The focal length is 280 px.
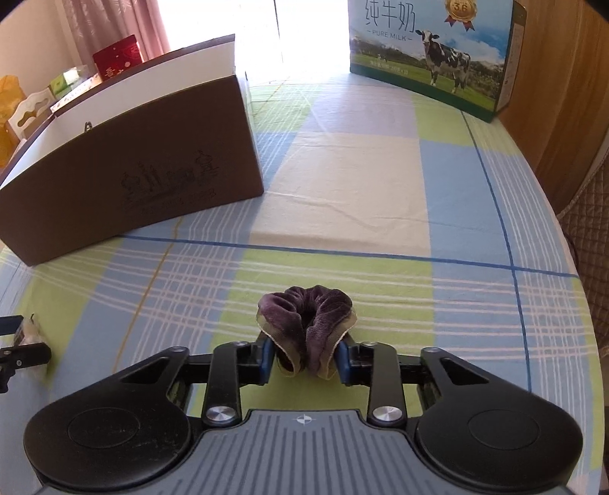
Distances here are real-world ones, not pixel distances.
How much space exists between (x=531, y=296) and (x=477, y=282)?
0.177 feet

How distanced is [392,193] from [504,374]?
0.180 m

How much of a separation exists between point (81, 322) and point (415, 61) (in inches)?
21.48

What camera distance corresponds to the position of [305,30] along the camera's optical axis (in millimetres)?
1143

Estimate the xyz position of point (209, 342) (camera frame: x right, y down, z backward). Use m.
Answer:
(-0.065, 0.055, -0.185)

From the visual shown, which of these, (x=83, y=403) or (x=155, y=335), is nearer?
(x=83, y=403)

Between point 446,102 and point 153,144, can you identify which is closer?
point 153,144

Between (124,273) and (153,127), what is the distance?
0.135 m

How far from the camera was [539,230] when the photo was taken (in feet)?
0.676

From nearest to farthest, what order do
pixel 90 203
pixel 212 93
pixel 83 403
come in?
pixel 83 403
pixel 212 93
pixel 90 203

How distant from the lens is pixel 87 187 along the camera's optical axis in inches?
7.77

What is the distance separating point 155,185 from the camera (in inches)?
8.70

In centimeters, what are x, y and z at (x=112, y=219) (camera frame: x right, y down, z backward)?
(-19.1, -4.4, -23.7)

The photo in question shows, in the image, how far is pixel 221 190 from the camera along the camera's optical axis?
0.245 meters

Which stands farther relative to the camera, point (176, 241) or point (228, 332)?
point (176, 241)

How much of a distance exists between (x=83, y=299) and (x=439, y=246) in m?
0.326

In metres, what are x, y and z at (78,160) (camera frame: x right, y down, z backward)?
(-0.189, -0.086, -0.173)

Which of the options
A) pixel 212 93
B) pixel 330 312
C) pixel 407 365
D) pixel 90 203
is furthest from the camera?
pixel 90 203

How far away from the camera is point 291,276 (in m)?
0.210

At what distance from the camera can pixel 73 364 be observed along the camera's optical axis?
0.573 ft

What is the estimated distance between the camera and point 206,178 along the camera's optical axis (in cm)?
22.9

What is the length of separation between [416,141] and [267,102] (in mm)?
237

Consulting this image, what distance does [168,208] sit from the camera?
246 millimetres
